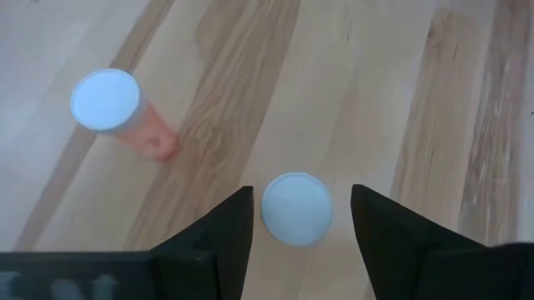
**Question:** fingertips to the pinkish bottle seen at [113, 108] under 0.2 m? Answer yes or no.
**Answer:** Yes.

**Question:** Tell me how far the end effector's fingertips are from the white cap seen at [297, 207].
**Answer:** Approx. 0.013 m.

